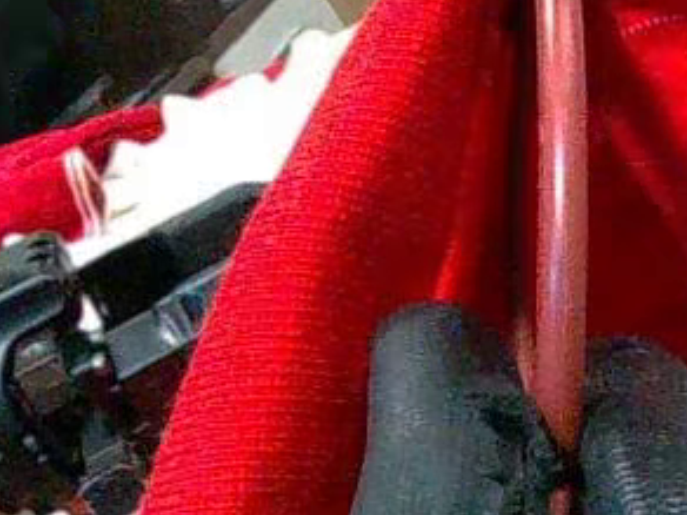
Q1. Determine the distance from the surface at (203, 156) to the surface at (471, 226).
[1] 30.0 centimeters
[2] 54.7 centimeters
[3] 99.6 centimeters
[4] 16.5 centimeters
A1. 2

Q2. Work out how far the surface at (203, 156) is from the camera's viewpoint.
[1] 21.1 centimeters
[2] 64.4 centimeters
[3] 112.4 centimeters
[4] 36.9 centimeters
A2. 2

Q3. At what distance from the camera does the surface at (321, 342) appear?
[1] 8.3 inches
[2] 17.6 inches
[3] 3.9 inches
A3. 3

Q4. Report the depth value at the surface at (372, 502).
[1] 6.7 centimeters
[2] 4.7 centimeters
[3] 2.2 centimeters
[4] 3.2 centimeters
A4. 1

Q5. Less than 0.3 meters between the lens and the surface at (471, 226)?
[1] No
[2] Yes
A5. 2

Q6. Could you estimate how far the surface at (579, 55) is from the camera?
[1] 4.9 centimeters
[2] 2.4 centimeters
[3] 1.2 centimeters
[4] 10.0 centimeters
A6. 4

